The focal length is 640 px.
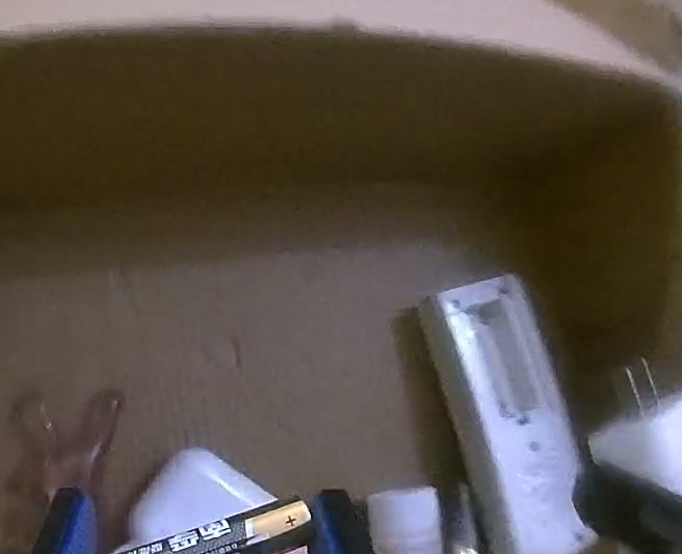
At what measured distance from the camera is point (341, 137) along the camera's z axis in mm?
220

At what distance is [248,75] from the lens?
0.546 feet

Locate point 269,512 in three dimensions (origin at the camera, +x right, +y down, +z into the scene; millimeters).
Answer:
(-12, 42, 110)

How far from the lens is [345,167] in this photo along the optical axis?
0.817 ft

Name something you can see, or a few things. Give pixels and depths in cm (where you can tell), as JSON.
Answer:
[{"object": "clear clip", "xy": [99, 441]}, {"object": "white case", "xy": [197, 515]}, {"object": "open cardboard box", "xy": [261, 45], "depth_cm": 15.4}, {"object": "charger", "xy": [660, 450], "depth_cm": 15.5}, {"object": "white remote", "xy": [503, 419], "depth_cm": 24.3}]

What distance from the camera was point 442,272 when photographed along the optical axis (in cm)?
27.5

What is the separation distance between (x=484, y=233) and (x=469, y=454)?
3.96 inches

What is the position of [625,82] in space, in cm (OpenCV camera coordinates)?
(10.6, -7.1, 21.1)

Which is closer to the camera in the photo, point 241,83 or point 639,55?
point 241,83

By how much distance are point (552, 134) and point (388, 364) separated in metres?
0.117

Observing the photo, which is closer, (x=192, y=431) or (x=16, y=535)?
(x=16, y=535)

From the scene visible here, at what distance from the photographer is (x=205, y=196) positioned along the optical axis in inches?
9.45

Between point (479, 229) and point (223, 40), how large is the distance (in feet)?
0.565

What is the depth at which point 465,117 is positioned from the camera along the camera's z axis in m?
0.224

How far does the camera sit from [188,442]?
0.214 m

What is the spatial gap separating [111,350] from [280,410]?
0.213ft

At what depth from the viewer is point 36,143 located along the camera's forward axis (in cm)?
16.8
